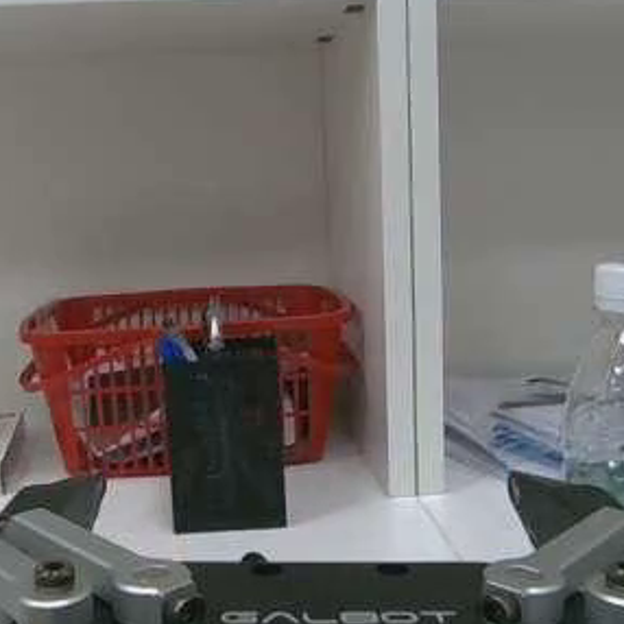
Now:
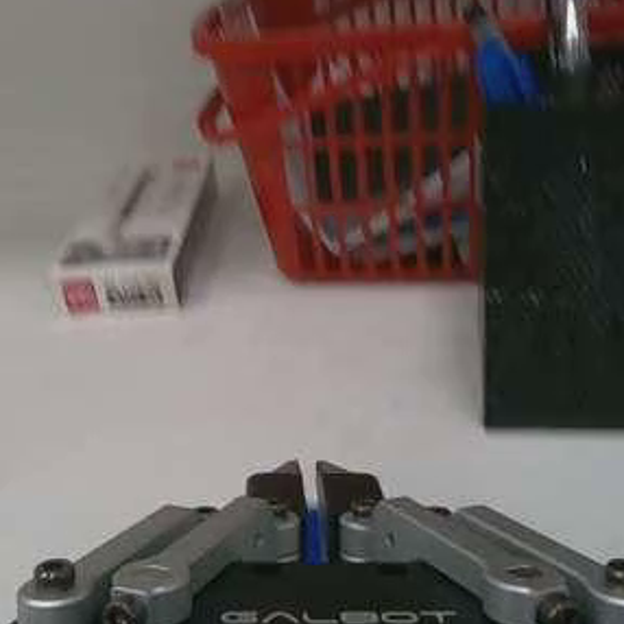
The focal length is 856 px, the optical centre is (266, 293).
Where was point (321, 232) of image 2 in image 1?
[92, 445]
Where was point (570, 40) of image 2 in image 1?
[213, 336]
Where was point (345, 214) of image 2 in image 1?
[106, 435]
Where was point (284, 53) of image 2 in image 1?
[73, 341]
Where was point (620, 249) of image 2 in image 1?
[228, 431]
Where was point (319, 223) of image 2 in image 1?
[91, 440]
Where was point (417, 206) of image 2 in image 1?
[147, 429]
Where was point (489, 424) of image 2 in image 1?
[177, 532]
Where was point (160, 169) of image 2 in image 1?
out of view
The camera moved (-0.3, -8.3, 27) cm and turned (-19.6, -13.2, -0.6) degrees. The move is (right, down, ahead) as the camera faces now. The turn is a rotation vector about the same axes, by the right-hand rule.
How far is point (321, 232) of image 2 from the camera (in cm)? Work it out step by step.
Same point in image 1: (92, 445)
Lens distortion: small
With the camera's turn undone = (92, 445) rotated by (19.6, 13.2, 0.6) degrees = (294, 147)
Disparity in y = 147 - 232 = -85 px
Pixels from centre = 147 - 293 = -146 px
Depth = (focal length * move down - pixels from centre * move ahead) / disparity = (856 * (-8.3) - (-146) * 27) / (-85) = (-7104.8 - (-3942)) / (-85) = -3162.8 / (-85) = 37.2 cm
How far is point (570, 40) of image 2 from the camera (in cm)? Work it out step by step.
Same point in image 1: (213, 336)
Lens distortion: small
With the camera's turn undone = (213, 336) rotated by (19.6, 13.2, 0.6) degrees = (417, 34)
Disparity in x = 417 - 570 = -153 px
Pixels from centre = 417 - 266 = 151 px
Depth = (focal length * move right - pixels from centre * move ahead) / disparity = (856 * (-0.3) - 151 * 27) / (-153) = (-256.8 - 4077) / (-153) = -4333.8 / (-153) = 28.3 cm
